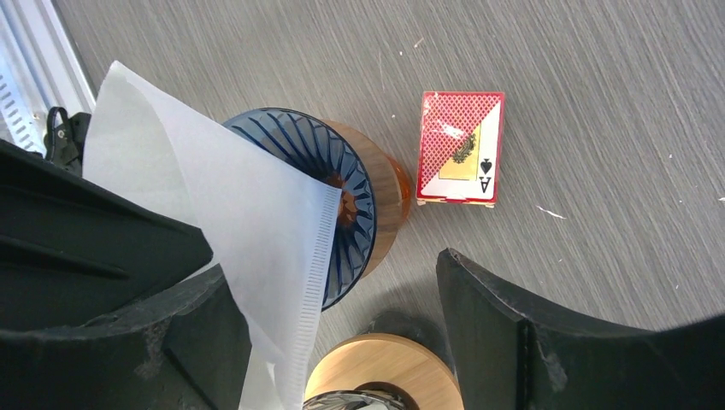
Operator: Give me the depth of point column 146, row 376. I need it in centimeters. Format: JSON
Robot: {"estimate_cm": 7}
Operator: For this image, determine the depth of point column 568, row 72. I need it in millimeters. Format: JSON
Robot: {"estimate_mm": 301}
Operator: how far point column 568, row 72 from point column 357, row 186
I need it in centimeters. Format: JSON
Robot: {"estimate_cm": 25}
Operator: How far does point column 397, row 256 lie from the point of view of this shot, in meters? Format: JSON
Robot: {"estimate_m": 0.35}
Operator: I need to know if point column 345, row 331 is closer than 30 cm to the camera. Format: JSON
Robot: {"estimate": false}
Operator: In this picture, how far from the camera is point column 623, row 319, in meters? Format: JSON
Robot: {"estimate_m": 0.31}
